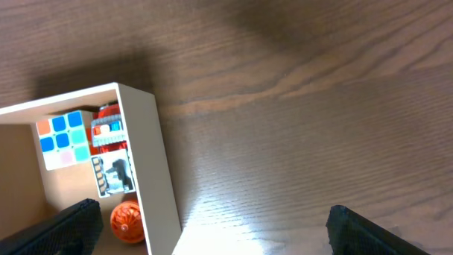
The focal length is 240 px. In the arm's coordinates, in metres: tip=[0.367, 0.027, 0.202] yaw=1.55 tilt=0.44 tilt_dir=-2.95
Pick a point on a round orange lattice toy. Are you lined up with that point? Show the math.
Round orange lattice toy: pixel (126, 217)
Spot straight below the gripper: (229, 160)
Error right in the image ~ -0.122 m
Error up in the image ~ -0.066 m
Image right, in the arm's axes = (cos(yaw), sin(yaw)) = (cos(1.55), sin(1.55)) = (0.021, 1.000)
Image up, in the arm's axes = (-sin(yaw), cos(yaw)) = (-1.000, 0.021)
Move = error right * image right + error up * image up = -0.122 * (0.021, 1.000) + (-0.066) * (-1.000, 0.021) = (0.063, -0.123) m
New position = tip + move = (0.367, 0.027) + (0.063, -0.123) = (0.430, -0.096) m
Distance to move = sqrt(0.063**2 + (-0.123)**2) = 0.138 m
Lined up (within 0.02 m)? 0.138 >= 0.02, so no
